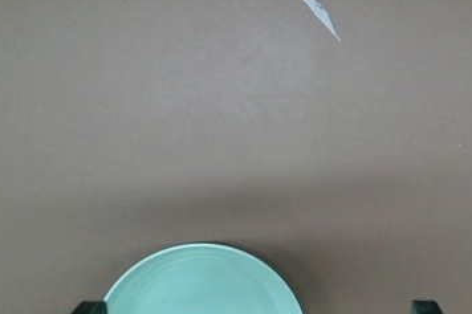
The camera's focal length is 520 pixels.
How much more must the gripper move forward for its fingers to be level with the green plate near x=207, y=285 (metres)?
0.312

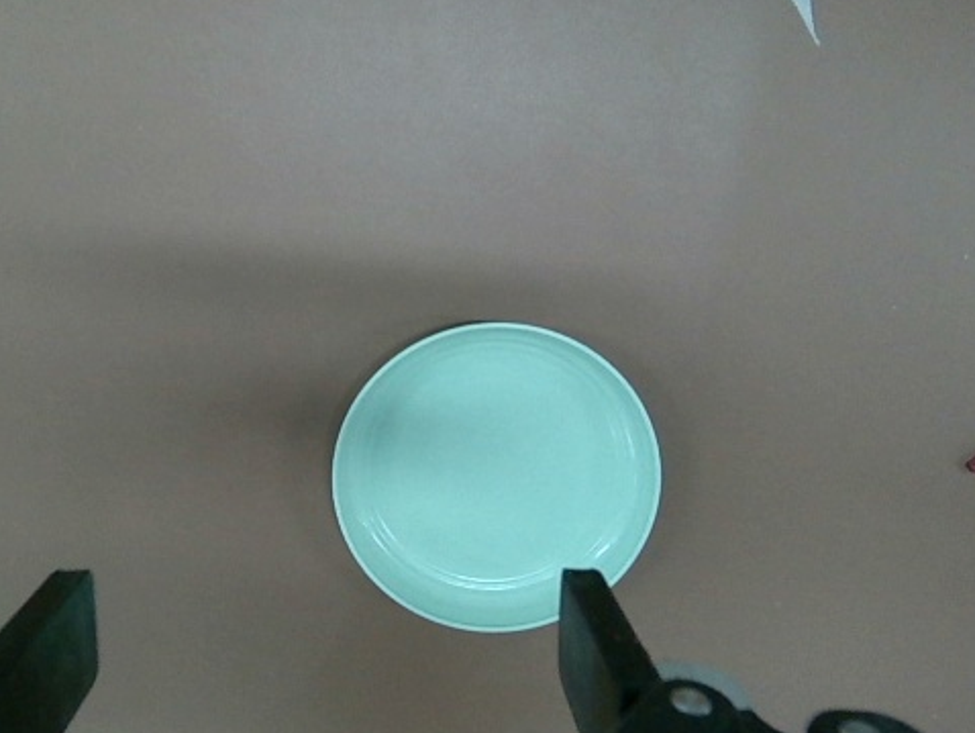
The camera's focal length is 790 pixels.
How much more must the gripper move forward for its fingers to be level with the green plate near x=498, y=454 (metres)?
0.324

